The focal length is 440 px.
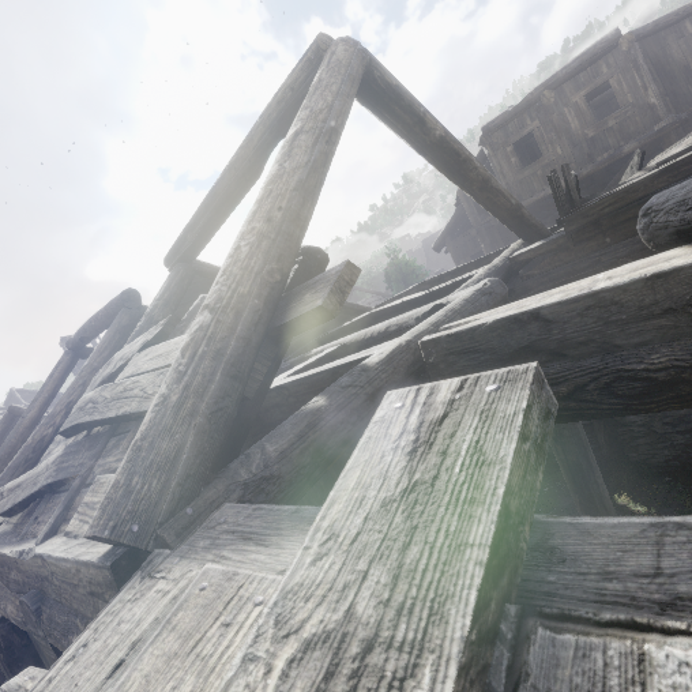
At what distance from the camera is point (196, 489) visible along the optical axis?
204 centimetres

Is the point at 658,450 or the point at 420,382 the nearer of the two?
the point at 420,382

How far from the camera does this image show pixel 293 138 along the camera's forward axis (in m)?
3.66

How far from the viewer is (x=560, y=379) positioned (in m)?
2.86

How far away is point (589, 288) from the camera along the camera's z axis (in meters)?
2.74

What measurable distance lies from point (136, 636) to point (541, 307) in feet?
8.92

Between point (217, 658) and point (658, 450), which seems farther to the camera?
point (658, 450)

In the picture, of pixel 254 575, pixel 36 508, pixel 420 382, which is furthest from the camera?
pixel 36 508

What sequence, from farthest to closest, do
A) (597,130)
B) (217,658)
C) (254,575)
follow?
(597,130) → (254,575) → (217,658)

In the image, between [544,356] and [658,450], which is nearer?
[544,356]

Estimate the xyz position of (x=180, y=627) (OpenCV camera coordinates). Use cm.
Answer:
(-44, 76, 112)

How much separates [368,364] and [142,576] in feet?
6.93

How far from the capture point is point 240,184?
6462mm

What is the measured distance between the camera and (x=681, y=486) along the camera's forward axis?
8.55 meters

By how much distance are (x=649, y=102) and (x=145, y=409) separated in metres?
16.2

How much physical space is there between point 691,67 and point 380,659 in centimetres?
1949

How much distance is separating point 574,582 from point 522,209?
772cm

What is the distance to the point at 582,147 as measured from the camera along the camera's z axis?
14407 millimetres

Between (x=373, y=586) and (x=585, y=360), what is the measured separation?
2.50 metres

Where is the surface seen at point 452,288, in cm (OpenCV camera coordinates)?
(180, -95, 742)

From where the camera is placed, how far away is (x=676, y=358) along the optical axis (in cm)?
246

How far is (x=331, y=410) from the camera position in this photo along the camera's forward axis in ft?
9.09

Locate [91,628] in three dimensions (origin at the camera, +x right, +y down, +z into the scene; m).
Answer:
(-0.88, 0.97, 1.44)
